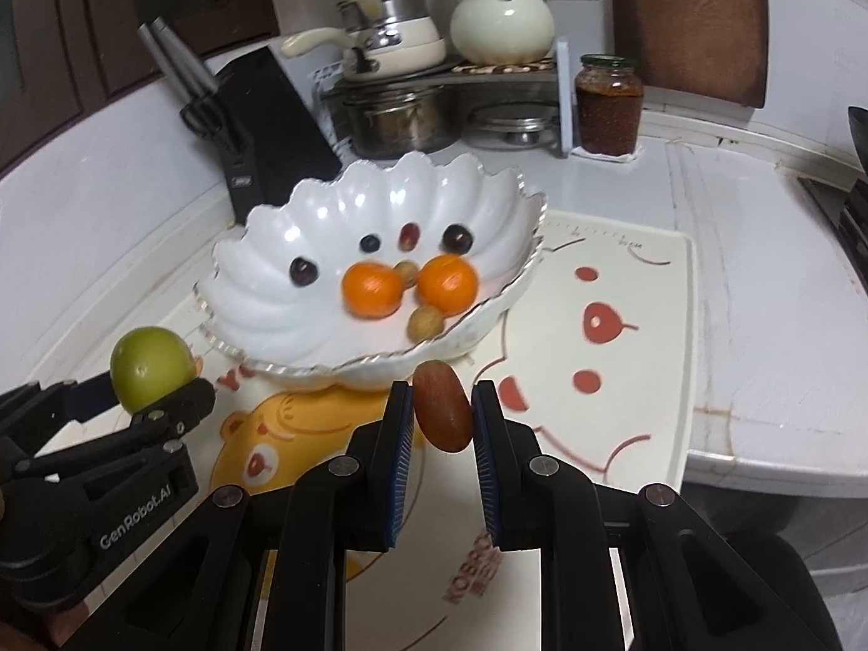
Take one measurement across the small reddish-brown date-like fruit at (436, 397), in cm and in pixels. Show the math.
Real span: about 3.0 cm
Edges: (422, 364), (460, 451)
Apparent span = sqrt((460 - 422)^2 + (451 - 364)^2) = 95 px
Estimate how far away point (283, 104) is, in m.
0.441
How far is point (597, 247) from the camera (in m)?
0.345
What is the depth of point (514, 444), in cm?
8.4
